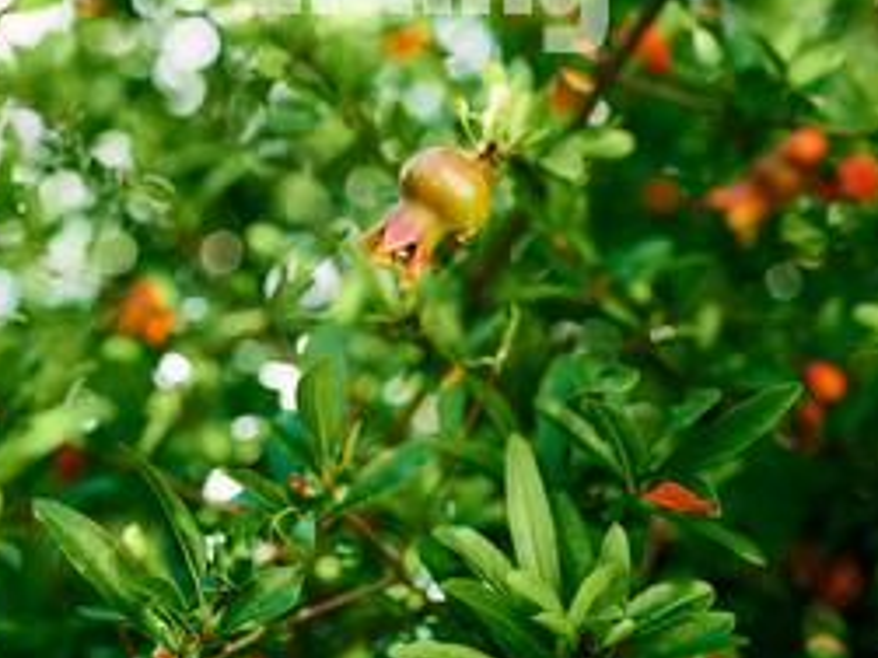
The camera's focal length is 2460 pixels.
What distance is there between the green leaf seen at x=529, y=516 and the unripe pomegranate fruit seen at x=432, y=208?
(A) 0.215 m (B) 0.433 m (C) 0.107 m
C

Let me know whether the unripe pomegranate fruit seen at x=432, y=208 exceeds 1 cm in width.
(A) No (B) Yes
B

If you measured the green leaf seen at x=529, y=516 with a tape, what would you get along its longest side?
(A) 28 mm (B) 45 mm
B

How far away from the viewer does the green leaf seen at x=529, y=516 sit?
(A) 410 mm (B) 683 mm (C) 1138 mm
B

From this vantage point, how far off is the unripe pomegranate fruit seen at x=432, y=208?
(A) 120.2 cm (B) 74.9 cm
B

